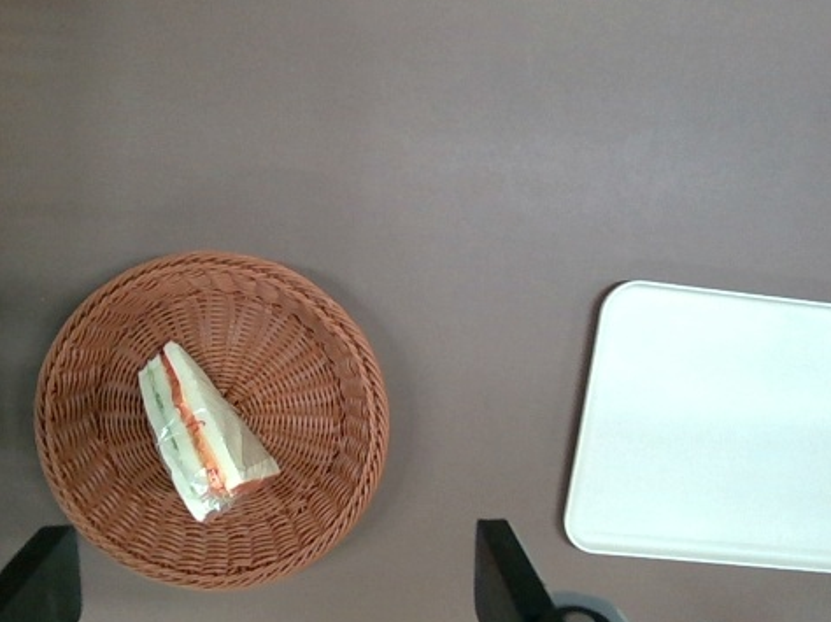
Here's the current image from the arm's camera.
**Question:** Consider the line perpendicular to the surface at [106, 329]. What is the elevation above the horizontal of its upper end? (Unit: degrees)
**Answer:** 34

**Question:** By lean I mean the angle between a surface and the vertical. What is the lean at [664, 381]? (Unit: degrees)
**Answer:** 90

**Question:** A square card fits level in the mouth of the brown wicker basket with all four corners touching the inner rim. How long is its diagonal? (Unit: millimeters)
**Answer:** 276

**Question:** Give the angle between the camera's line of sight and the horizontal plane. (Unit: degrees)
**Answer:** 79

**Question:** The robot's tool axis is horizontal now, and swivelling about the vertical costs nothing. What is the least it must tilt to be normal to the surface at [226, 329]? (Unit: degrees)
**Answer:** 89

